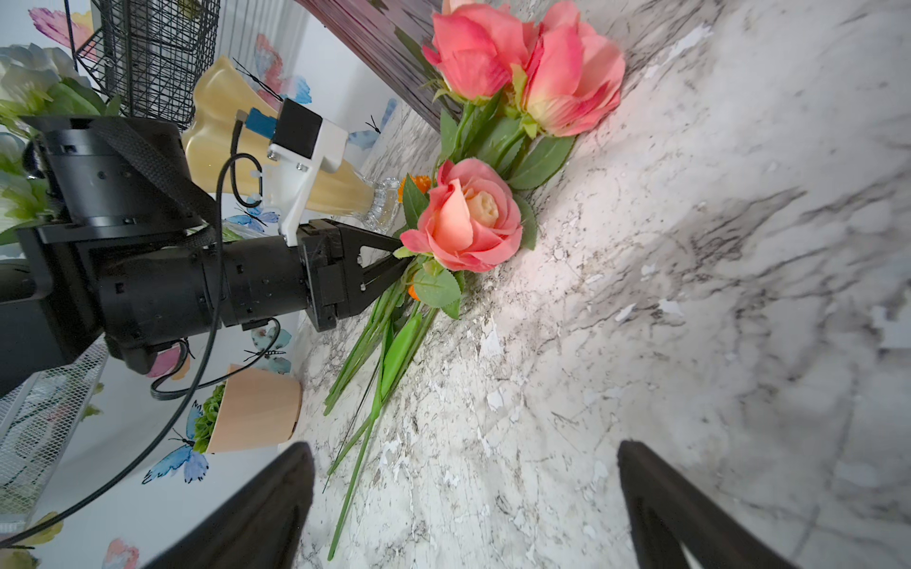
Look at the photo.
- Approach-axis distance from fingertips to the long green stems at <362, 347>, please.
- 9.9in.
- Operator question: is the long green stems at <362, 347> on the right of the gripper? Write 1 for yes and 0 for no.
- 0
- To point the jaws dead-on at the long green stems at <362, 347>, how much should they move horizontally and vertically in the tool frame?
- 4.7in left; 6.0in down.
